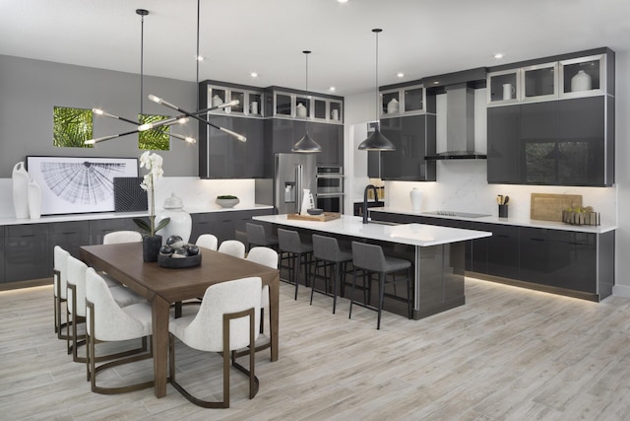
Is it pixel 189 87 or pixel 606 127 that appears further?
pixel 189 87

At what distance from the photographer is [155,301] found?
3.22 metres

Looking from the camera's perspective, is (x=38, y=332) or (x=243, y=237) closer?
(x=38, y=332)

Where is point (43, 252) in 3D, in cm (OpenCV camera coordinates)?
(-356, 56, 630)

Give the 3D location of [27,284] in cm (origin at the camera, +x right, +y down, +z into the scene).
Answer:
(-376, 96, 626)

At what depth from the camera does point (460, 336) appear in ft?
15.0

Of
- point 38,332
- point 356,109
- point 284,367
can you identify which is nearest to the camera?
point 284,367

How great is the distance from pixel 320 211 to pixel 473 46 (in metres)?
2.86

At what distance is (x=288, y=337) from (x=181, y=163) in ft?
15.2

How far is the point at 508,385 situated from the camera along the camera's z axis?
3523 mm

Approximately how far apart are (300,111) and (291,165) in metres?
1.08

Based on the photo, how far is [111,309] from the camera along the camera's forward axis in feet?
10.7

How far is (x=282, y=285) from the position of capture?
21.9 feet

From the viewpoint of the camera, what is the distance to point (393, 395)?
11.0 ft

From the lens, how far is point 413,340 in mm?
4453

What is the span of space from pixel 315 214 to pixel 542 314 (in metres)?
3.02

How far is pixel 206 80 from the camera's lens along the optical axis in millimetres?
8000

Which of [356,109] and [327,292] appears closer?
[327,292]

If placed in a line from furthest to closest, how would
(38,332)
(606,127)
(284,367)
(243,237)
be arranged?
1. (243,237)
2. (606,127)
3. (38,332)
4. (284,367)

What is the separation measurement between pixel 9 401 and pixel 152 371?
95 cm

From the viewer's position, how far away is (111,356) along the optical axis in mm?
3932

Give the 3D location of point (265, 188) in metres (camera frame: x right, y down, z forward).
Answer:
(-0.93, -0.40, 8.92)

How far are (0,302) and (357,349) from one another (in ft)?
14.2
